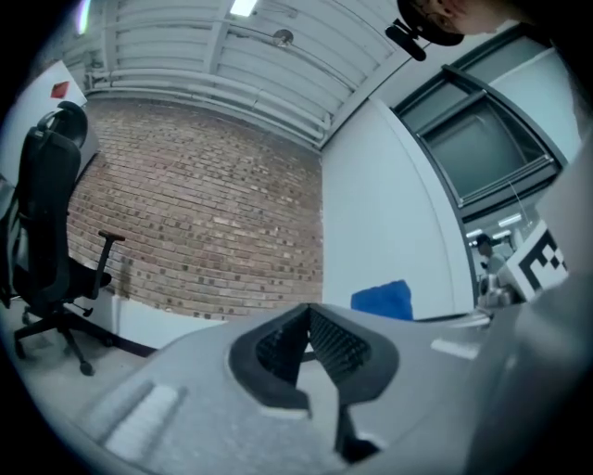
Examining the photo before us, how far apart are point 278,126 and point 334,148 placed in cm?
76.7

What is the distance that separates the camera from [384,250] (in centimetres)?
84.6

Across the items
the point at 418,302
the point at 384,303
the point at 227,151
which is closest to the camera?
the point at 384,303

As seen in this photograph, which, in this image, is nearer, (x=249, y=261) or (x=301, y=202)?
(x=249, y=261)

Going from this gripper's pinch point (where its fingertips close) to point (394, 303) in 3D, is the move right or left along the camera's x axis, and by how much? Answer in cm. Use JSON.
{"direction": "right", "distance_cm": 9.3}

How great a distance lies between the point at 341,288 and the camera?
1.071 metres

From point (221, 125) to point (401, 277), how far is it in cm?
212.9

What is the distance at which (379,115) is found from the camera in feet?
3.392

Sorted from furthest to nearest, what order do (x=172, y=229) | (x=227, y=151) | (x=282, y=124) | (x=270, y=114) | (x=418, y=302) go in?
(x=282, y=124), (x=270, y=114), (x=227, y=151), (x=172, y=229), (x=418, y=302)

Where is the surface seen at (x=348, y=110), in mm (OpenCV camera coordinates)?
(584, -1523, 1315)

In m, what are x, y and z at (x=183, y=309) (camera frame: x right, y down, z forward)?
(-0.748, 0.471, 0.681)

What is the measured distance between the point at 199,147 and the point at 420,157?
178.1 cm

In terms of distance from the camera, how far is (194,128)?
3.325 ft

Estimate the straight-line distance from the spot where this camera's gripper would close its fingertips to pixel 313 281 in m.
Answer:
1.172

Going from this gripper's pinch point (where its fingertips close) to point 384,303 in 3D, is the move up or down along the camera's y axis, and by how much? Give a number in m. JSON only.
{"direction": "down", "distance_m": 0.021}

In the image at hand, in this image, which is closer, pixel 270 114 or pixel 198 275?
pixel 198 275

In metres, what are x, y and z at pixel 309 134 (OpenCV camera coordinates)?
(0.106, -1.323, 1.579)

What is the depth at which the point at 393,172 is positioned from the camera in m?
0.877

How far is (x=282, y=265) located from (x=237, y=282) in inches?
14.57

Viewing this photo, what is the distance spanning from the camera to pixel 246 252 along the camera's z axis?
3.309 ft

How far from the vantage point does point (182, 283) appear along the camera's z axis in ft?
2.377

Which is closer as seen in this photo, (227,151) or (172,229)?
(172,229)

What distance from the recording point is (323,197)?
1594 mm

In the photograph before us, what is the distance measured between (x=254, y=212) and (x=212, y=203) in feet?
1.126

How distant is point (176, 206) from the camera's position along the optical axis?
82.2 cm

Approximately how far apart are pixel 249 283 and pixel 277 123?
5.806ft

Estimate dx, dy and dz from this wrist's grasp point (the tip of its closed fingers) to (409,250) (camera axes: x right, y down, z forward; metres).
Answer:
(0.629, 0.035, 0.592)
